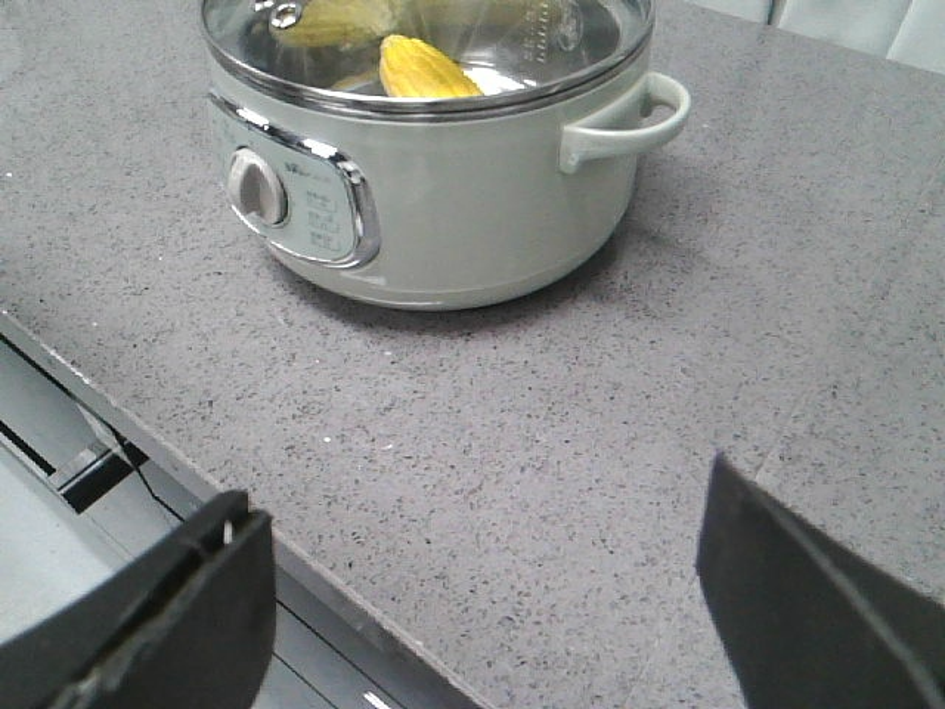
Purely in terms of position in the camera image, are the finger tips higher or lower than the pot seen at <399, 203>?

Lower

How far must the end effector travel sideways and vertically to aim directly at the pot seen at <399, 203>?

Left 3.7 cm; up 1.0 cm

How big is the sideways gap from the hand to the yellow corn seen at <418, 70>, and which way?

Left 3.5 cm

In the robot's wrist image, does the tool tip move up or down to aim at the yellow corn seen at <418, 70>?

Up

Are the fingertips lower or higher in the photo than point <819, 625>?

Higher

